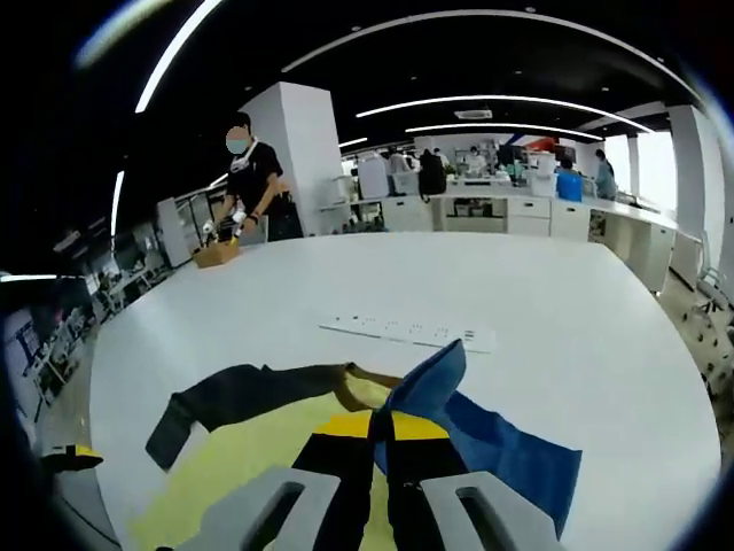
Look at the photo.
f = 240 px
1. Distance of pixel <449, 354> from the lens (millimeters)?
about 141 mm
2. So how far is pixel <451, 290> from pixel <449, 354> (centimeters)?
about 35.2 cm
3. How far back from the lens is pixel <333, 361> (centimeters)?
about 35.2 cm
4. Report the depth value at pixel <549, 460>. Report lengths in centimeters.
about 14.8 cm
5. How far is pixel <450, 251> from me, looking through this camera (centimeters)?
about 67.0 cm
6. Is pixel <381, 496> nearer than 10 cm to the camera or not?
no
